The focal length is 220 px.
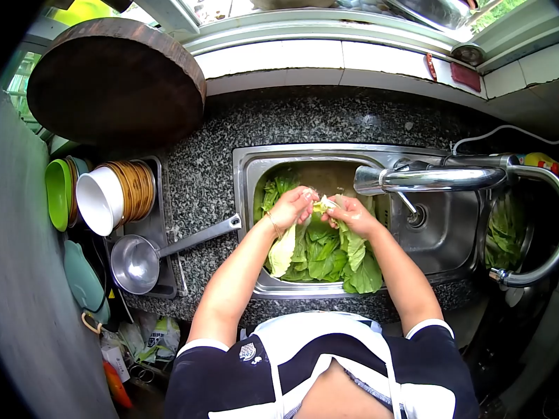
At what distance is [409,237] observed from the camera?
63.5 cm

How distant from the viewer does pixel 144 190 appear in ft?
1.427

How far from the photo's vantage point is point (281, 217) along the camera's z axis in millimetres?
412

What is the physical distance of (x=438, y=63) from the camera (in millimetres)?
249

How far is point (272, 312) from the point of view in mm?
521

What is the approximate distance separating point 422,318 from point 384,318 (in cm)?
22.6

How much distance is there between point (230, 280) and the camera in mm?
354

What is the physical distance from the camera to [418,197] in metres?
0.718

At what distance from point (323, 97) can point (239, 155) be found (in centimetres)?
22.7

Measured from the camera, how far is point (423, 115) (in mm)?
402

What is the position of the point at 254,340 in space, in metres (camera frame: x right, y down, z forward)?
(-0.039, 0.178, 0.255)

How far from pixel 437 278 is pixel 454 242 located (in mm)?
152

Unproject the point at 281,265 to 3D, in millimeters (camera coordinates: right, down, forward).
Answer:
(2, 108, 405)

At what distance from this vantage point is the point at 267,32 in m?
0.278

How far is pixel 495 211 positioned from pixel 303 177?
0.562 m

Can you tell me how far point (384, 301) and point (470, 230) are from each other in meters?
0.357

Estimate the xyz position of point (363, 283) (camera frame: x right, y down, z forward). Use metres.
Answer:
(0.199, 0.179, 0.469)

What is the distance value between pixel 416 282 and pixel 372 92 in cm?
39.1
